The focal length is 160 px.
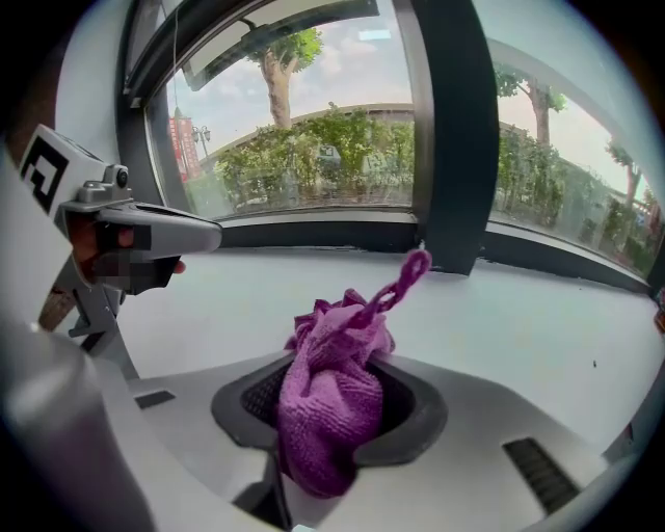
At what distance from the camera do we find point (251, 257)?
28.5 centimetres

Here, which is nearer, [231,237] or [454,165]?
[454,165]

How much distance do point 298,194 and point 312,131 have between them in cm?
13.3

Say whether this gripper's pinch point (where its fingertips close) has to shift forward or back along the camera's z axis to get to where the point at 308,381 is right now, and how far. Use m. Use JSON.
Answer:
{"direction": "back", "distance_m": 0.038}

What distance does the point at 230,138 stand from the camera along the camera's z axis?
10.82 inches

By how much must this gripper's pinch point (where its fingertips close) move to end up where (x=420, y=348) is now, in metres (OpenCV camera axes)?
(0.081, 0.013, 0.010)

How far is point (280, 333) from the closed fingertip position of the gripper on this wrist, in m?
0.063

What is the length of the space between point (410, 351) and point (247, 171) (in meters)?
0.460

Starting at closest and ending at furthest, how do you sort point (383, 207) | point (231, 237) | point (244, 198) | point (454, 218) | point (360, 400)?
point (360, 400)
point (454, 218)
point (383, 207)
point (231, 237)
point (244, 198)

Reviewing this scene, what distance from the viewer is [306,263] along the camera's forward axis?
24.2 cm

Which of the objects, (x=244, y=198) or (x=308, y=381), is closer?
(x=308, y=381)

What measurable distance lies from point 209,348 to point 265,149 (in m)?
0.382

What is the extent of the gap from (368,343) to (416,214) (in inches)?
8.25

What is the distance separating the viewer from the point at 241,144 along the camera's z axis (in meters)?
0.281

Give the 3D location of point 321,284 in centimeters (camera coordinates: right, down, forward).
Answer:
(-1.5, 1.7, 20.0)

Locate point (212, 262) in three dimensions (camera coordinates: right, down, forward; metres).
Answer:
(-0.269, -0.020, 0.298)

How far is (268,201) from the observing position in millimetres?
347

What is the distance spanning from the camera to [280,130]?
9.81 inches

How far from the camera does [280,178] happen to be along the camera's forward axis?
0.310m

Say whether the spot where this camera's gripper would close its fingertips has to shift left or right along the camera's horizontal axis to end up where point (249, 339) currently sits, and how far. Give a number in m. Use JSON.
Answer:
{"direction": "left", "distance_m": 0.080}

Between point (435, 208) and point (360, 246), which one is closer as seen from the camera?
point (435, 208)

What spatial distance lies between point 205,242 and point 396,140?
31.1 centimetres

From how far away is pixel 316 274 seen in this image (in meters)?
0.216

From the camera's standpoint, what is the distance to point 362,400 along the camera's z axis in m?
0.060

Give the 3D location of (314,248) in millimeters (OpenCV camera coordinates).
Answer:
(-34, -39, 274)

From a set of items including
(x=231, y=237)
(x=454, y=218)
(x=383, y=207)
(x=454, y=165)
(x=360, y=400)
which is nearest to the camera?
(x=360, y=400)

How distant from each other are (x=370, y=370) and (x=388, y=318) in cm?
7.8
